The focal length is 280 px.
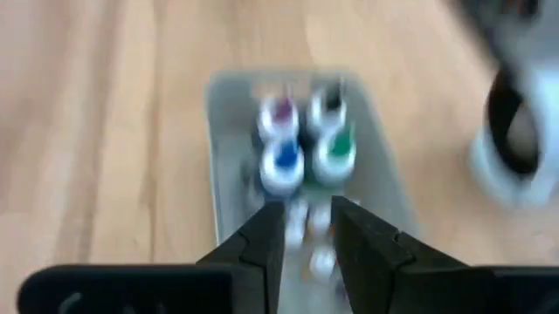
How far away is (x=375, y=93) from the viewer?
362 millimetres

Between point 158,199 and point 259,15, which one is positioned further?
point 259,15

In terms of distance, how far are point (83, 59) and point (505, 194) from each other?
1.586 feet

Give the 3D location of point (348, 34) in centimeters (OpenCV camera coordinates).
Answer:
(9.7, -17.8, 40.7)

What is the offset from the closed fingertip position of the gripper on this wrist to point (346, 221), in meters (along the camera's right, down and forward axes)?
(0.010, 0.001, -0.022)

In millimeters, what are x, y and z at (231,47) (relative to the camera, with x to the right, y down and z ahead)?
(-62, -138, 351)

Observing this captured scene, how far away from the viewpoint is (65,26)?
317 millimetres

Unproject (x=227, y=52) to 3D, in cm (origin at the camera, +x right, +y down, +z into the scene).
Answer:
(-6.5, -12.9, 34.5)

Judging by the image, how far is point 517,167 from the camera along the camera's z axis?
27.5 cm

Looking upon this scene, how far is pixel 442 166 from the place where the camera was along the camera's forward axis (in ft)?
1.077

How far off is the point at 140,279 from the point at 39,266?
0.809 feet

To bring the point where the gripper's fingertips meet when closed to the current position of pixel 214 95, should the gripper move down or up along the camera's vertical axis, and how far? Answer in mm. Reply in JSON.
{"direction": "up", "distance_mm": 69}

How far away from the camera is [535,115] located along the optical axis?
0.831ft

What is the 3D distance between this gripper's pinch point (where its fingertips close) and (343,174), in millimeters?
99

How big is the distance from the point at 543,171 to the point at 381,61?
22.7 centimetres

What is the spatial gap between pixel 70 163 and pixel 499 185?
43.6 cm

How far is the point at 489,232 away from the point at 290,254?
0.726 feet

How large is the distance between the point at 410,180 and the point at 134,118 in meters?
0.296

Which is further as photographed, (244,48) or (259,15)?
(259,15)

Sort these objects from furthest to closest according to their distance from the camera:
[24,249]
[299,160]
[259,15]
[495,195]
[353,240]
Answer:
1. [259,15]
2. [495,195]
3. [24,249]
4. [299,160]
5. [353,240]

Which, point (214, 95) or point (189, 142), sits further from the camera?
point (189, 142)

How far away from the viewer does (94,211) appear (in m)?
0.235

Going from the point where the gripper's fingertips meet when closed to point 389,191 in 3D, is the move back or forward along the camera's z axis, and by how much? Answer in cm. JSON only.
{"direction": "forward", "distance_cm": 10.6}

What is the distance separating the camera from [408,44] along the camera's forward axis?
423 millimetres

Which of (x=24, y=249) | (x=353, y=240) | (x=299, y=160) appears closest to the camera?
(x=353, y=240)

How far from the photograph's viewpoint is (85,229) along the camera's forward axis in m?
0.228

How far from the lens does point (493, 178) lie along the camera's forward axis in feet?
1.048
